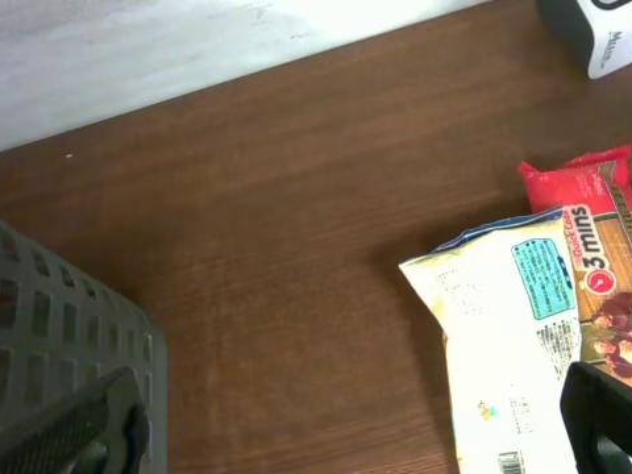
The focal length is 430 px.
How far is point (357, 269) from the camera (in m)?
0.39
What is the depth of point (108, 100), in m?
0.50
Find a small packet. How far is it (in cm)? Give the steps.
Pixel: (491, 282)
Endpoints: (448, 363), (580, 338)
Span in pixels = sqrt((580 - 448)^2 + (363 - 338)^2) = 134 px
Physical span ≈ 9.5 cm
Depth = focal length * physical span / span in pixels = 430 * 9.5 / 134 = 30.5 cm
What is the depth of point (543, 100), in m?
0.43
